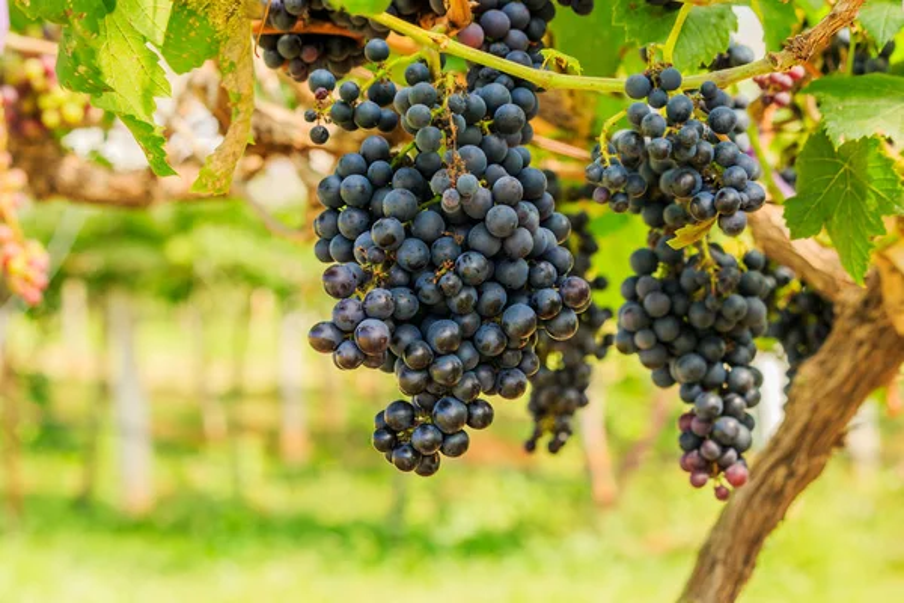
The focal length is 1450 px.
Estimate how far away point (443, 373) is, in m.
0.789
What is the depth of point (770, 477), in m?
1.164
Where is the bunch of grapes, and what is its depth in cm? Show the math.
Location: (445, 266)
Edges: (430, 474), (451, 79)
Apparent span = √((451 - 430)² + (474 - 79)²) = 396 px
True span ≈ 22.0 cm
Depth = focal length × true span / apparent span = 1450 × 22.0 / 396 = 80.6 cm
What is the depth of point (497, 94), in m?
0.833
